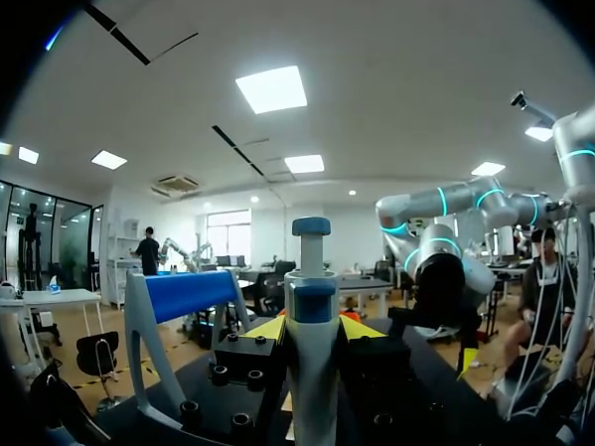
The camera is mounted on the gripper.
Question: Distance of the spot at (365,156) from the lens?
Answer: 128.2 in

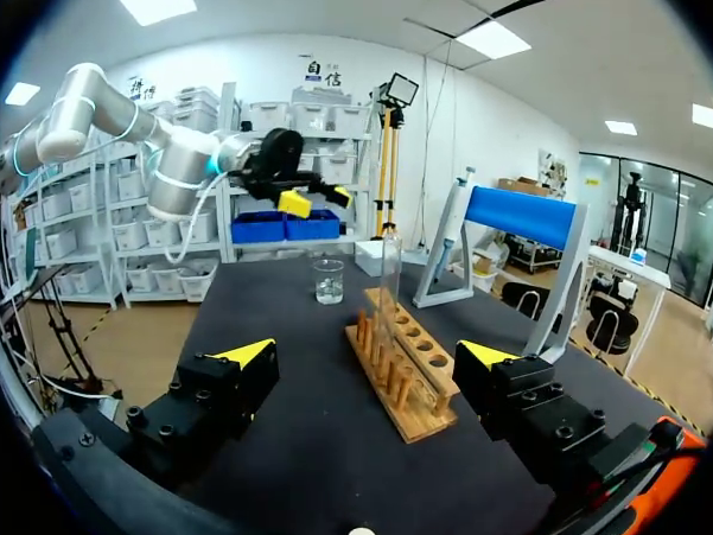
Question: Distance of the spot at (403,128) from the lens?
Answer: 93.0 in

